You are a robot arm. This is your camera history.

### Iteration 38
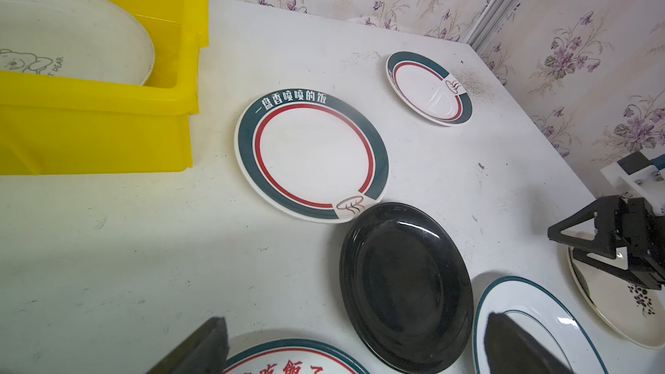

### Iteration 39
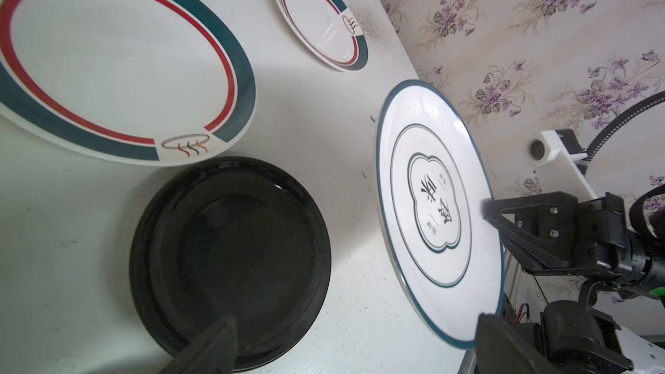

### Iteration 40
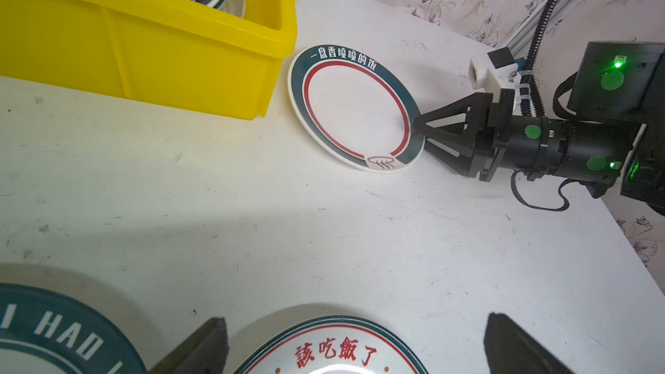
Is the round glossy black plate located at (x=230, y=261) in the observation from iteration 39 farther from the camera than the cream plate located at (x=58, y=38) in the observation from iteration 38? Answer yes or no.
No
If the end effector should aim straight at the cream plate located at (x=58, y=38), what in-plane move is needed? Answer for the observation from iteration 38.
Left by 29.2 cm, then up by 8.6 cm
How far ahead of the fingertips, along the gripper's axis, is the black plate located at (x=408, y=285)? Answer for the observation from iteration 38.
13.7 cm
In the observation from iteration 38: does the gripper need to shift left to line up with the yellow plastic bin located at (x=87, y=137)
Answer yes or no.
Yes
